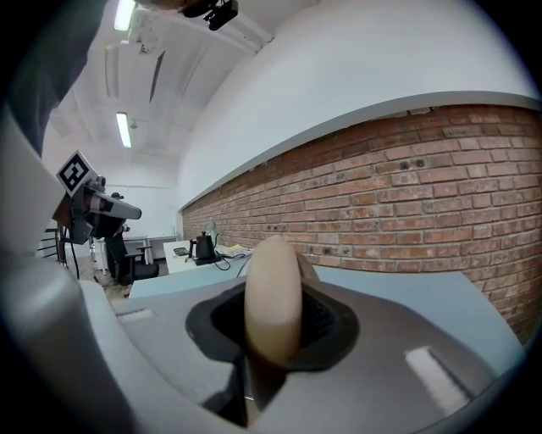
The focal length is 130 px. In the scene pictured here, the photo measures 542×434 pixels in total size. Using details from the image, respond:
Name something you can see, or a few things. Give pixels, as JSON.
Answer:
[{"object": "handle", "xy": [273, 297]}]

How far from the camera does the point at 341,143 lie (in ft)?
1.737

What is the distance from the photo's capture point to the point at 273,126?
633mm

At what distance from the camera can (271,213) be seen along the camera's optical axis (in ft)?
2.780

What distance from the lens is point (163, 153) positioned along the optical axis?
8.978 feet

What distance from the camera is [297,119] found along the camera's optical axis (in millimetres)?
528

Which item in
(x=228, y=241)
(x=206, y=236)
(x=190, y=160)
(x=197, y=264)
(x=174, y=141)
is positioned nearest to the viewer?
(x=197, y=264)

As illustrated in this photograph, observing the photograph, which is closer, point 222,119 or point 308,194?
point 308,194

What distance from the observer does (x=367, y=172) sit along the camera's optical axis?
46.5 cm

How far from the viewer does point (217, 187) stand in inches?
55.75

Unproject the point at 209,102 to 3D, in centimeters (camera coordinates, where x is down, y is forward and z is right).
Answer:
(-178.6, 151.0, -102.9)

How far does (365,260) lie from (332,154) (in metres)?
0.513

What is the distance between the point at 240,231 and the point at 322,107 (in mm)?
1024

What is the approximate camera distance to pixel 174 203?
9.937ft

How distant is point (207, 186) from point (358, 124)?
55.95 inches

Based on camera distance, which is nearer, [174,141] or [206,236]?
[206,236]

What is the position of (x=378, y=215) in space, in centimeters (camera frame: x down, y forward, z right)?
(-0.3, 44.5, 42.2)

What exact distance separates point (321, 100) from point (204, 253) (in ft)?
3.429
